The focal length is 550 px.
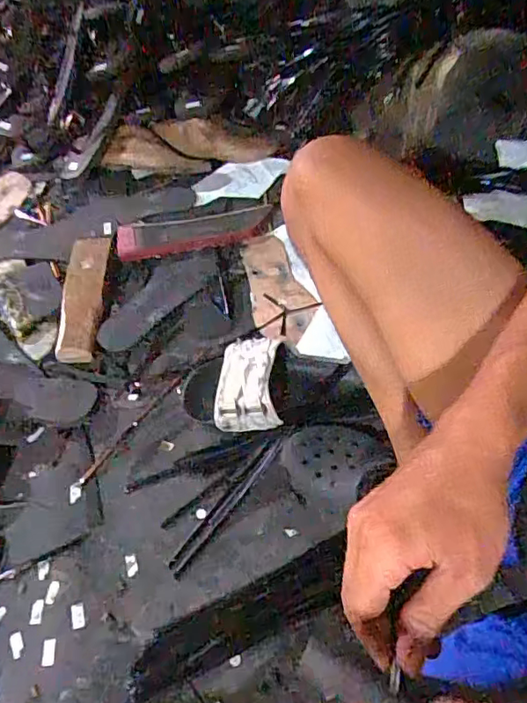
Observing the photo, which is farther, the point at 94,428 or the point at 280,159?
the point at 280,159

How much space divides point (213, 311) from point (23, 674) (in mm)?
471

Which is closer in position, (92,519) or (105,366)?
(92,519)

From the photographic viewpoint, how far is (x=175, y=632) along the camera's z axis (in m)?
0.57

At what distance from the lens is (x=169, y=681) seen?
21.53 inches

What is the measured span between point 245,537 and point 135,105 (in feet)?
2.39

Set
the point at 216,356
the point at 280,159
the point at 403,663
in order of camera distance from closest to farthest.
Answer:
1. the point at 403,663
2. the point at 216,356
3. the point at 280,159

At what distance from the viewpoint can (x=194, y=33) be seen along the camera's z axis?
700 mm

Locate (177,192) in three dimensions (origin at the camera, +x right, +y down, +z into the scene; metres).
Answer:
(-0.153, -0.283, 0.970)

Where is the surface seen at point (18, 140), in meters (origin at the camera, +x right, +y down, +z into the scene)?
(-0.442, -0.381, 0.983)

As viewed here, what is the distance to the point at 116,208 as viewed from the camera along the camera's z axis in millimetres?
997

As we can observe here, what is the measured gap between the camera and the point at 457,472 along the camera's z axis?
0.937 ft

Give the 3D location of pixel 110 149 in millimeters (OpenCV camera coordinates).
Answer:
(-256, -338, 910)

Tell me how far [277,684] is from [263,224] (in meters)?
0.60

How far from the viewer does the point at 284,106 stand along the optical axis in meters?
0.89

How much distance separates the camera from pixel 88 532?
63.9cm

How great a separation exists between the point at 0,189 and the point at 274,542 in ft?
2.42

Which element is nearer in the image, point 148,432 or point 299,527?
point 299,527

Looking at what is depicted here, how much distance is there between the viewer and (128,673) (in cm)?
55.4

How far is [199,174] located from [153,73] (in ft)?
0.60

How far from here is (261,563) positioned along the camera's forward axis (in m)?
0.60

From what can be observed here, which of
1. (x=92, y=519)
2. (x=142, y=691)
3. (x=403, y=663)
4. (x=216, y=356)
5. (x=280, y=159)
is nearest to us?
(x=403, y=663)

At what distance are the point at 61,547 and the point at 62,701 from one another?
15.1cm
